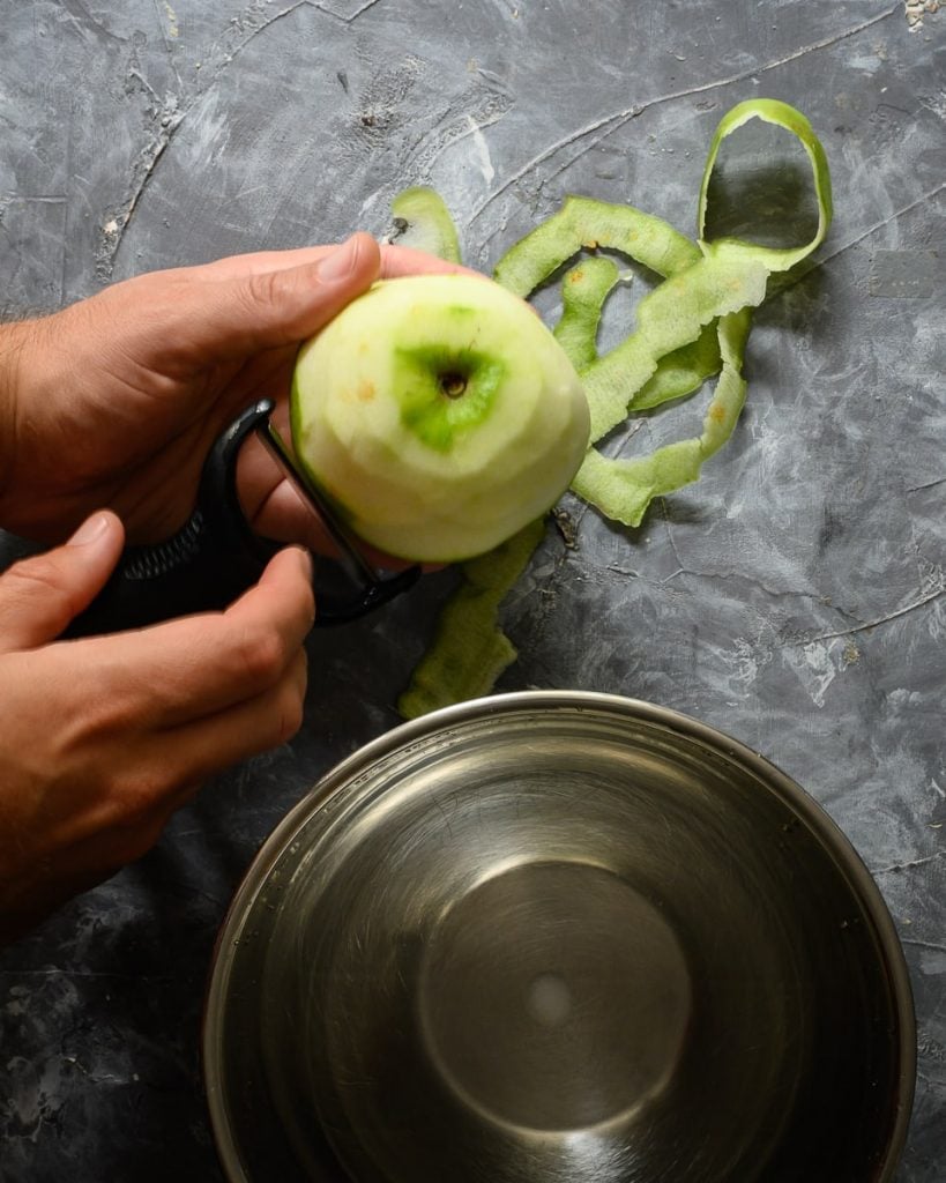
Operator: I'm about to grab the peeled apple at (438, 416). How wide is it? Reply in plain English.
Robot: I'd estimate 79mm.
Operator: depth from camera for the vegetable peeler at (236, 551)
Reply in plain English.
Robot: That's 438mm.
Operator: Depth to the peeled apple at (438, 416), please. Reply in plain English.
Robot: It's about 422mm away.
